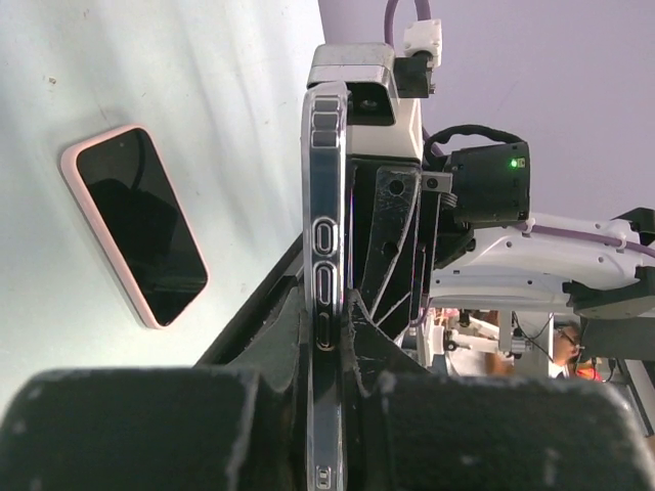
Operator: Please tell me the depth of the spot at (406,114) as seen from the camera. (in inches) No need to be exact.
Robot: 8 inches
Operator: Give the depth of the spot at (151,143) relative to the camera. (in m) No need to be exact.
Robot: 0.31 meters
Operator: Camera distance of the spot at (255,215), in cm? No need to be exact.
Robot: 46 centimeters
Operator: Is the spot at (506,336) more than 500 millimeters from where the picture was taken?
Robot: Yes
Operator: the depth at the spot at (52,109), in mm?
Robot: 246 millimeters
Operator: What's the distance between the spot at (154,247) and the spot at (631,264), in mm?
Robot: 432 millimeters
